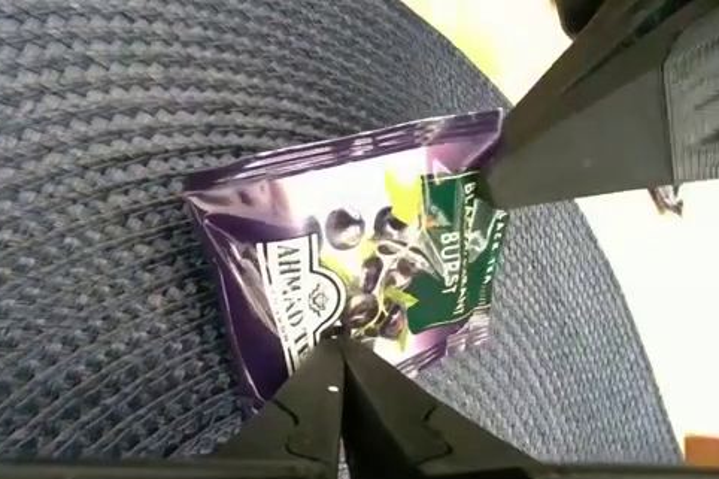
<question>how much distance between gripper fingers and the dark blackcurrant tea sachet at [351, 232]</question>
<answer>approx 2.9 centimetres</answer>
